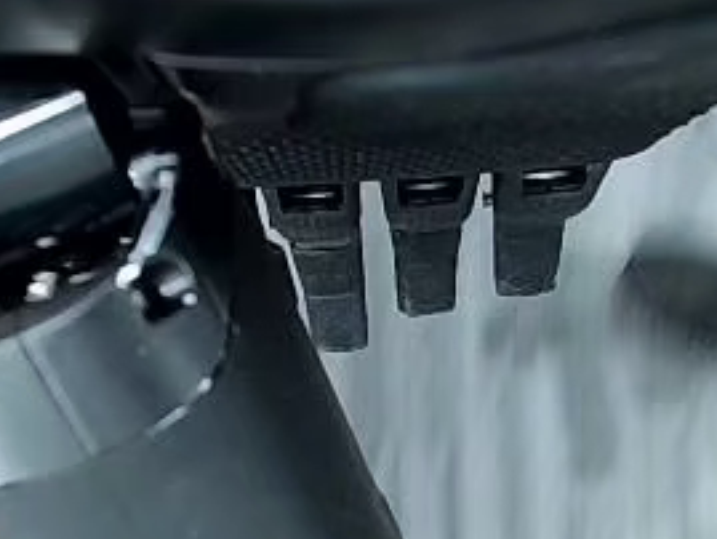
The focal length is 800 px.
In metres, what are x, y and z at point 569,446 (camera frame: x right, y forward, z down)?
(0.152, 0.582, 0.130)

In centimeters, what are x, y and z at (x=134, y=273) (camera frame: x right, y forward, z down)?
(-1.8, 6.4, 0.0)

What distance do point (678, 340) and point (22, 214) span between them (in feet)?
1.795

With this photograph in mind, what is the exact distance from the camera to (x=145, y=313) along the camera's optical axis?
6.4 cm

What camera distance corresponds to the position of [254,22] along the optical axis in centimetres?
5.7

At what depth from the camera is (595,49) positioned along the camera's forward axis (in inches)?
2.40

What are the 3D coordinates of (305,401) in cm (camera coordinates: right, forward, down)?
(-0.5, 7.4, 1.2)

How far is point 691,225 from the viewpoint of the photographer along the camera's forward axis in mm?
556

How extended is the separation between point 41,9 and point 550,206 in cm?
7.3

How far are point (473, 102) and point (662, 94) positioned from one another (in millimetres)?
15

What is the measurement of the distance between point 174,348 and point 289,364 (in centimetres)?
1.2

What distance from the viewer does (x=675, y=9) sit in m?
0.058

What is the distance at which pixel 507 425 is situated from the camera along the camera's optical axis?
601 millimetres

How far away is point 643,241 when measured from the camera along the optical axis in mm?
567

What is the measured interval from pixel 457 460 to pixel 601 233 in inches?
7.76

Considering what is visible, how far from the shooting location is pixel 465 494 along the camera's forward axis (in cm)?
61.1

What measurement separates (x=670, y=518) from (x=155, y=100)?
57.0cm

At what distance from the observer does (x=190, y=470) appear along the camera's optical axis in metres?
0.065
